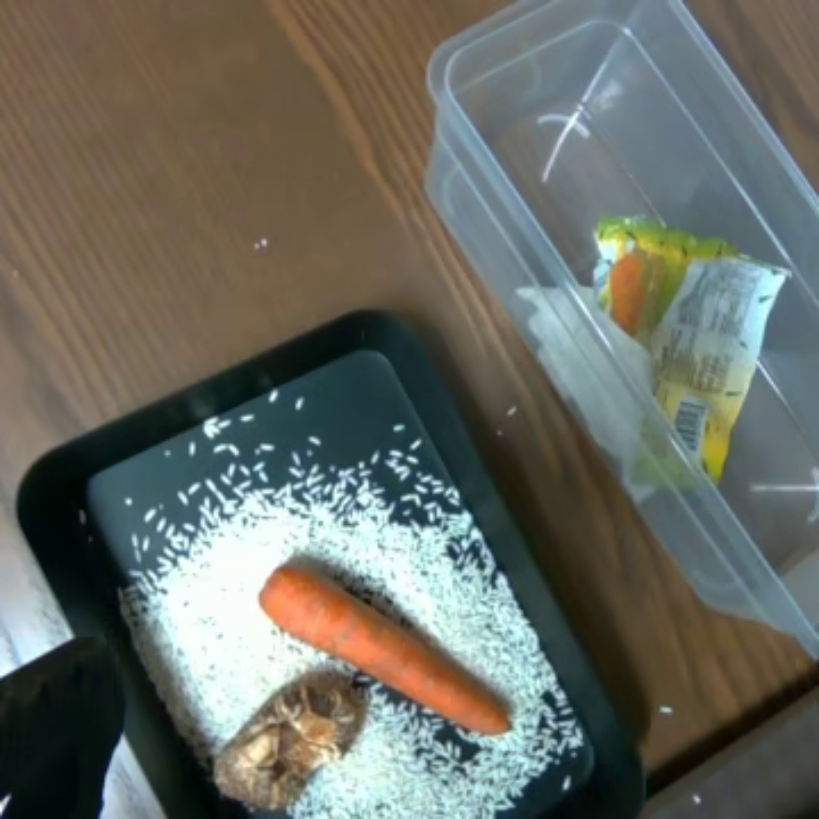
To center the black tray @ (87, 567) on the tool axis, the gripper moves 176 millimetres to the left and 140 millimetres down.
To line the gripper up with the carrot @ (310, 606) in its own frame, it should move 73 millimetres to the left and 153 millimetres down.
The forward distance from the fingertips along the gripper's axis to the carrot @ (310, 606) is 188 millimetres.
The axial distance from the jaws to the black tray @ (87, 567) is 199 millimetres.
